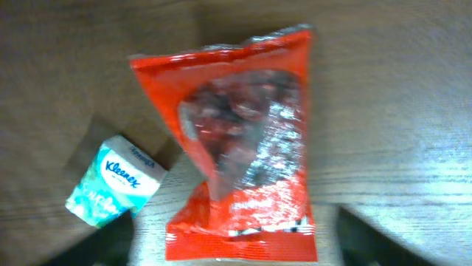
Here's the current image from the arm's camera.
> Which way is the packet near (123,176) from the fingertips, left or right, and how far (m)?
0.085m left
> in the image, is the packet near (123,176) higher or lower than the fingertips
higher
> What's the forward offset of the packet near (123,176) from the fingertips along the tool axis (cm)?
7.6cm
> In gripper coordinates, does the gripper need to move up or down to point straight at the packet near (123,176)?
down
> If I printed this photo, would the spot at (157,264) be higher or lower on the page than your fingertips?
lower
